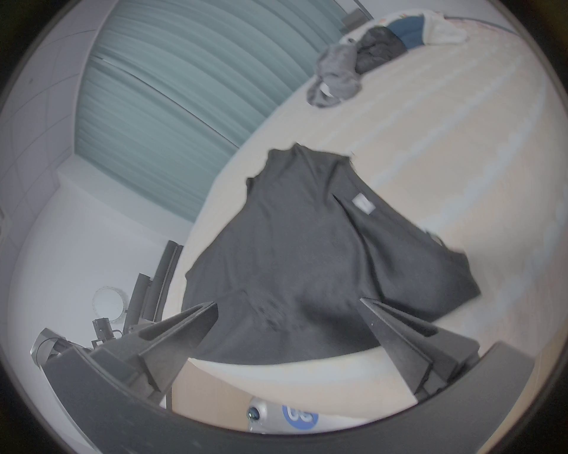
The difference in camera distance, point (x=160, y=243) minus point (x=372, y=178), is 184.1 centimeters.
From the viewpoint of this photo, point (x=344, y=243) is 13.7 centimeters away.
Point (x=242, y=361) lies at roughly 14.9 centimeters from the camera.
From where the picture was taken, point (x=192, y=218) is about 248.4 centimeters away.
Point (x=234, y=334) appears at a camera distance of 18.2 centimeters.
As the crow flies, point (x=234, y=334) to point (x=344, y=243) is 18.8 centimeters.
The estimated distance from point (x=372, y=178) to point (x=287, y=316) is 17.3 centimeters.
